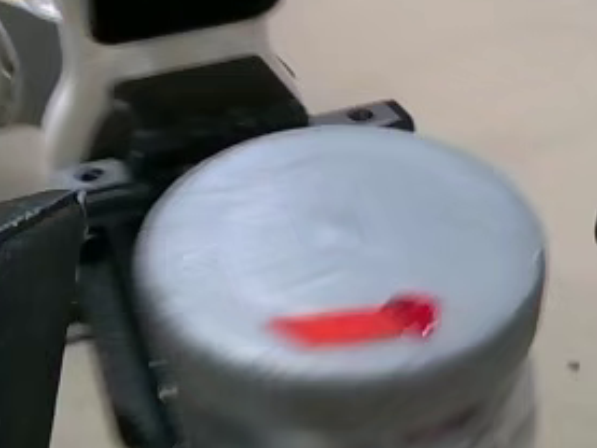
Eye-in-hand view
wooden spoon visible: NO
